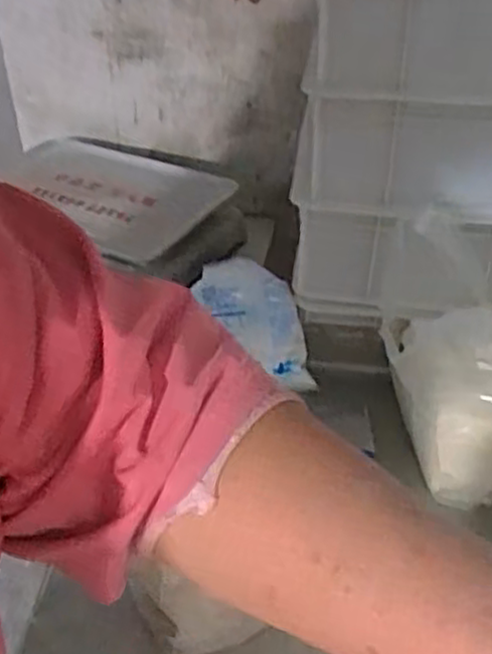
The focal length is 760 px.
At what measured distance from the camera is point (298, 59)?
1149 millimetres

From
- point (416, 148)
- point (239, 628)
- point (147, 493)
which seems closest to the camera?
point (147, 493)

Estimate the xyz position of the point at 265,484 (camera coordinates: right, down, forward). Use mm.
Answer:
(7, 56, 266)

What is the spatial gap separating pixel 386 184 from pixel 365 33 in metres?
0.146

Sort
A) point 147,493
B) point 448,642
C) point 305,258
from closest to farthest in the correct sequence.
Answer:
point 448,642, point 147,493, point 305,258

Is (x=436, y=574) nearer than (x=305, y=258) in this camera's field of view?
Yes

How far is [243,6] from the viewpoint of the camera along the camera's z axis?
1.037 metres

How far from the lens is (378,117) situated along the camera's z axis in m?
0.706

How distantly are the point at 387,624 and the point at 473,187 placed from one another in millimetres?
573

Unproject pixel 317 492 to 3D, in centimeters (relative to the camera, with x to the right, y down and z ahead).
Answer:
(2.4, 5.7, 25.6)

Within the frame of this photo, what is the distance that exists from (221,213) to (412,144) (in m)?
0.403

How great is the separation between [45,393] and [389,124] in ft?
1.736

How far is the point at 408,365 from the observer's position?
651 millimetres

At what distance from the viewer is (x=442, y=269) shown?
0.761 m

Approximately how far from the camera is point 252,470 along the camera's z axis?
0.269 m

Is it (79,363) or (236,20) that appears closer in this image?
(79,363)

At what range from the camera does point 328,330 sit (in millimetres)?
857

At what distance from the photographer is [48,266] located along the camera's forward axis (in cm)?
28.2

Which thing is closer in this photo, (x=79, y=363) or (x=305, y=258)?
(x=79, y=363)

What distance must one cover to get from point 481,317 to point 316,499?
42.5cm

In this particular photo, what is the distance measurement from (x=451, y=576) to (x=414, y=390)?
0.426 m

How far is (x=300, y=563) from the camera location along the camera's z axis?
25.5 centimetres

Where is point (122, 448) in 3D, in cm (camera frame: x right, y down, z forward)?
(-4.6, 4.5, 27.9)
